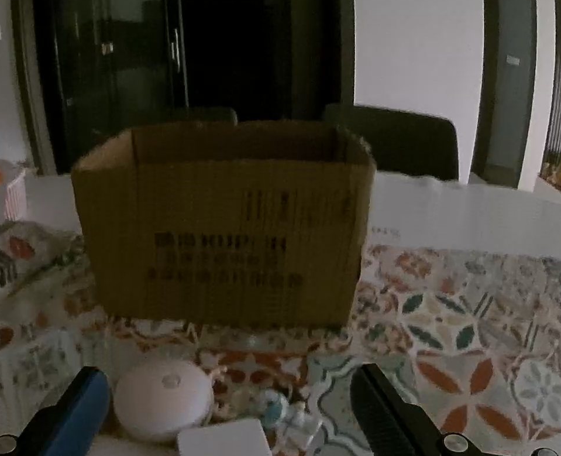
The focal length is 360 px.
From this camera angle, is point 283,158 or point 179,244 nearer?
point 179,244

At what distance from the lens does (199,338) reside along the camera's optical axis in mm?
295

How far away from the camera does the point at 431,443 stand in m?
0.070

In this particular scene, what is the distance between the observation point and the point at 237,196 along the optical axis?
25.0cm

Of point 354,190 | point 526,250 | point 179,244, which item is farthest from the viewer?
point 526,250

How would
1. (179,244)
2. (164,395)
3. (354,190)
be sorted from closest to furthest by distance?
1. (164,395)
2. (354,190)
3. (179,244)

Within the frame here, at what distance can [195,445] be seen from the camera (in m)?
0.181

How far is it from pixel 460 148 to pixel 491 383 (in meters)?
1.486

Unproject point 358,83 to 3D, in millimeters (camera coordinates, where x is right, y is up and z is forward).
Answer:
(332, 593, 1377)

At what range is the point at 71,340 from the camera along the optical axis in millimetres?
278

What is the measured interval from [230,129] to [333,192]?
0.167m

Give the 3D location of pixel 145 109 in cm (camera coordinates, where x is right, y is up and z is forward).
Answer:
(-61.0, 57.0, 154.7)

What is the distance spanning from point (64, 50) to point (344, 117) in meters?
1.425

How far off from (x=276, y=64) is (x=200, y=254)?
1.462 meters

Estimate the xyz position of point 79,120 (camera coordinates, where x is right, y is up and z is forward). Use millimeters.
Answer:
(-982, 575, 1559)

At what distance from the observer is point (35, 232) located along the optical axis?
0.366 metres

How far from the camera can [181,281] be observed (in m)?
0.286

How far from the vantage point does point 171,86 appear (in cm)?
148.9

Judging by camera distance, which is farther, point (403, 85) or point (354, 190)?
point (403, 85)

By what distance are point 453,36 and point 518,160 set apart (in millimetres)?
1829

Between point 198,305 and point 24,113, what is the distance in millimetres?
1752

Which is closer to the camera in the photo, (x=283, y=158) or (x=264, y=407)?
(x=264, y=407)

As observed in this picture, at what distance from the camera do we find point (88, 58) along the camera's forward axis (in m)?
1.417
